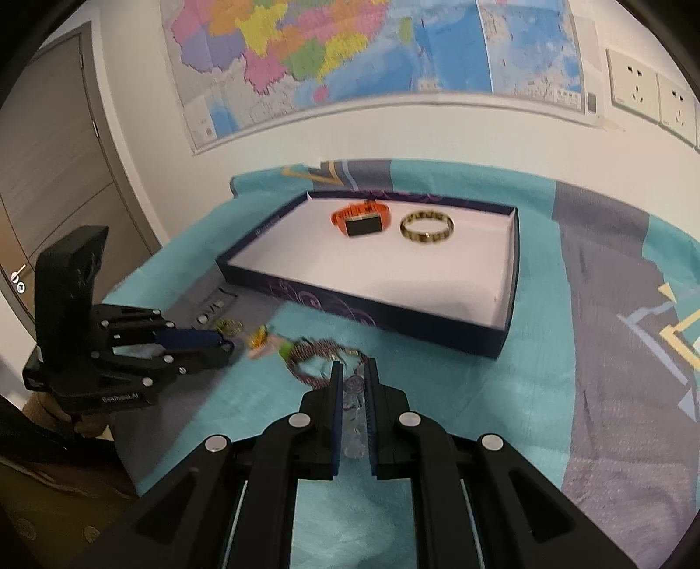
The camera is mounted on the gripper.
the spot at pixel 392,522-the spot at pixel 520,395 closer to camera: spot at pixel 392,522
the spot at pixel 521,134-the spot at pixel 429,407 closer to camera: spot at pixel 429,407
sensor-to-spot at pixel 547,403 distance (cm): 13
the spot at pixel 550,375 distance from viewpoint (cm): 14
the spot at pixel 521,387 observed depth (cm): 14
